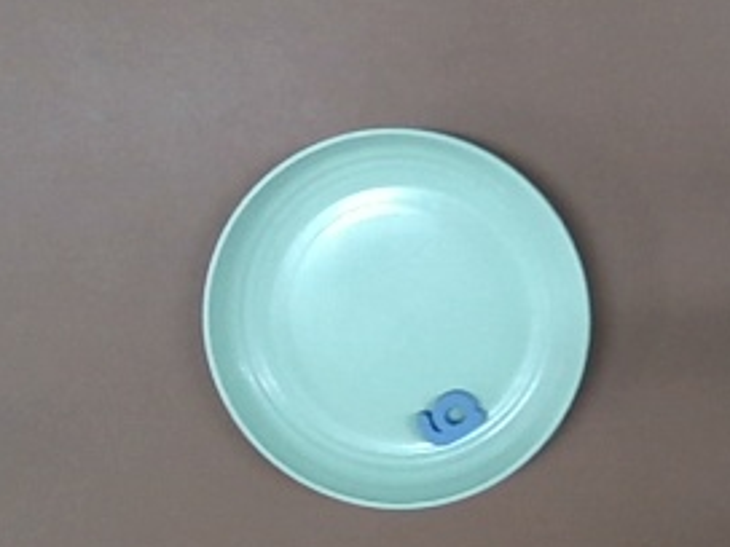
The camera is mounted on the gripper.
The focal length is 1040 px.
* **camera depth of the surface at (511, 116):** 21.2 inches
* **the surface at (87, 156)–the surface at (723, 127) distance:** 13.3 inches
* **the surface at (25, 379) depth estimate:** 23.5 inches
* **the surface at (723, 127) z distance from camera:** 20.6 inches
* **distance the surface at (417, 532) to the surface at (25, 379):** 9.2 inches
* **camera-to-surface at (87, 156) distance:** 22.6 inches
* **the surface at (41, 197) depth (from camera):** 22.8 inches
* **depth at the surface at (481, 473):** 21.5 inches
